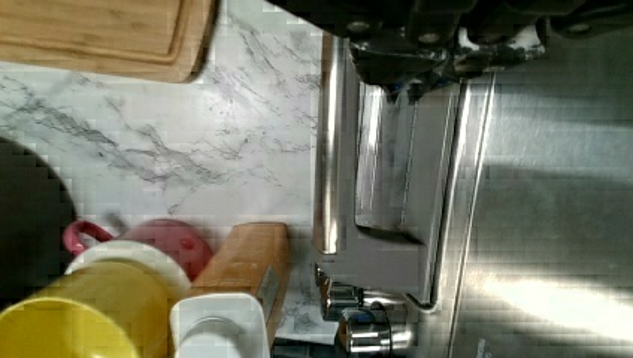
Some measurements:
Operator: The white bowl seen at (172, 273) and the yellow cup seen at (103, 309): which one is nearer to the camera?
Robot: the yellow cup
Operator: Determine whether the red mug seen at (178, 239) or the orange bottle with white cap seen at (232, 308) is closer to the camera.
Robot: the orange bottle with white cap
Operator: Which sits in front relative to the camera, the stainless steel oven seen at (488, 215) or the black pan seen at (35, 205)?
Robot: the stainless steel oven
